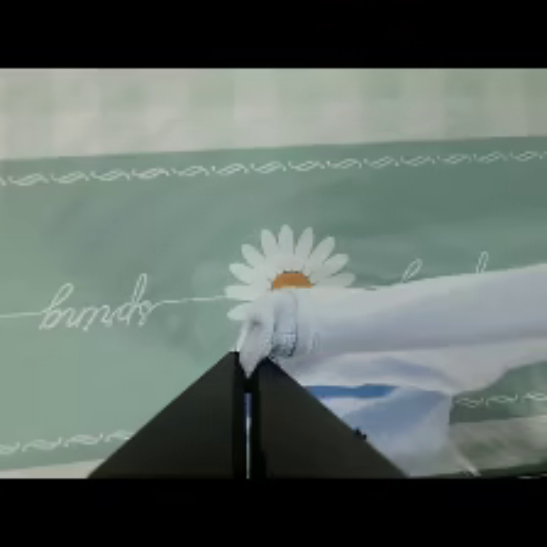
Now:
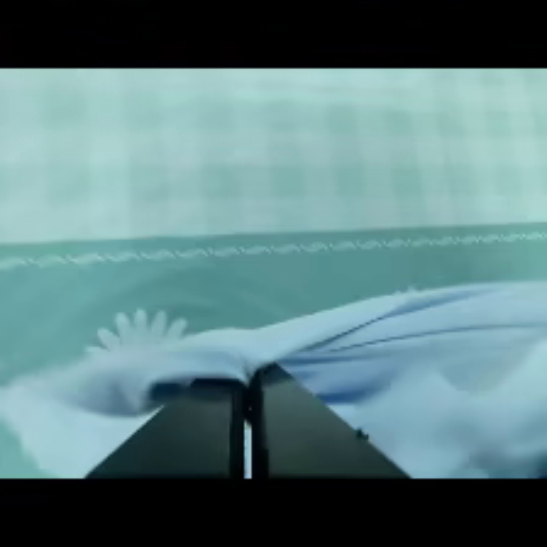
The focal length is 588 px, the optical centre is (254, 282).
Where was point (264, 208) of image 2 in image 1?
[431, 111]
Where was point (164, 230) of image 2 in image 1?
[314, 139]
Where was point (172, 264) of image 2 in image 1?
[320, 178]
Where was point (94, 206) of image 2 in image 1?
[238, 112]
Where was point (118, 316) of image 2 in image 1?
[262, 233]
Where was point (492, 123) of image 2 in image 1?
out of view
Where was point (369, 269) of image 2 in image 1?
out of view
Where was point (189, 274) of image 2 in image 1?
[339, 190]
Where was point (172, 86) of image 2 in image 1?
out of view
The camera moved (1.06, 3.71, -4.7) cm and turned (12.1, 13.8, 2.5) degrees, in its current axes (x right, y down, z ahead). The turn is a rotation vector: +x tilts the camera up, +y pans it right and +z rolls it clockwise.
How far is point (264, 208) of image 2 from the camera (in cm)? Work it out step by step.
In image 1: (431, 111)
Lens distortion: small
Without the rotation = (431, 111) rotated by (-12.1, -13.8, -2.5) degrees = (276, 240)
Shift in y = 240 - 208 = 32 px
Pixels from centre = 240 - 282 = -42 px
Depth = (focal length × move down - pixels from centre × move ahead) / shift = (588 × 3.71 - (-42) × (-4.7)) / 32 = (2181.48 - 197.4) / 32 = 1984.08 / 32 = 62.0 cm
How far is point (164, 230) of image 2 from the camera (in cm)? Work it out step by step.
In image 1: (314, 139)
Lens distortion: small
Without the rotation = (314, 139) rotated by (-12.1, -13.8, -2.5) degrees = (168, 267)
Shift in y = 267 - 230 = 37 px
Pixels from centre = 267 - 282 = -15 px
Depth = (focal length × move down - pixels from centre × move ahead) / shift = (588 × 3.71 - (-15) × (-4.7)) / 37 = (2181.48 - 70.5) / 37 = 2110.98 / 37 = 57.1 cm
